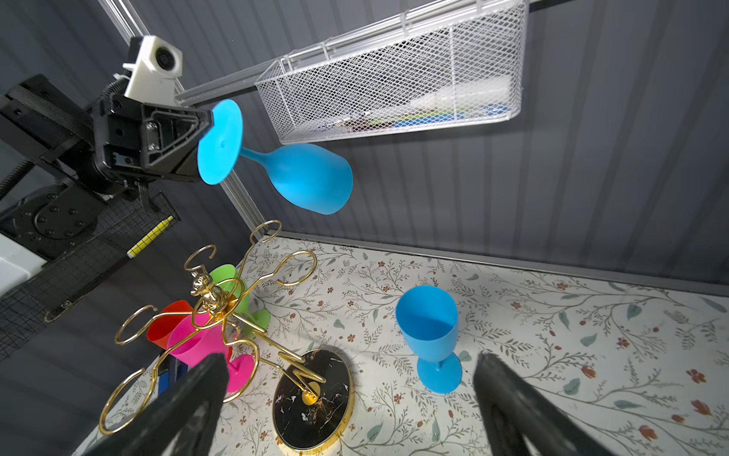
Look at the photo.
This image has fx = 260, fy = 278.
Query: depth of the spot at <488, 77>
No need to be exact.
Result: From the lens, the spot at <488, 77> is about 290 mm away.
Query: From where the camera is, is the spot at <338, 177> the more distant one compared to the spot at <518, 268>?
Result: Nope.
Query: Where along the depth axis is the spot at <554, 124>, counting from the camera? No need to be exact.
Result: From the look of it, the spot at <554, 124> is 388 mm from the camera.
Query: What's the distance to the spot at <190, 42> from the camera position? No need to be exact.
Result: The camera sees the spot at <190, 42> at a depth of 602 mm.
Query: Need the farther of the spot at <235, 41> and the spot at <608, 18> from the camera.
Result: Between the spot at <235, 41> and the spot at <608, 18>, the greater distance from the camera belongs to the spot at <235, 41>.
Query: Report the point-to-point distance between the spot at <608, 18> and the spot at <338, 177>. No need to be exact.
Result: The distance separating the spot at <608, 18> and the spot at <338, 177> is roughly 363 mm.
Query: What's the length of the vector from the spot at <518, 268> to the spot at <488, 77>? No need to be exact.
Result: The segment joining the spot at <518, 268> and the spot at <488, 77> has a length of 400 mm.
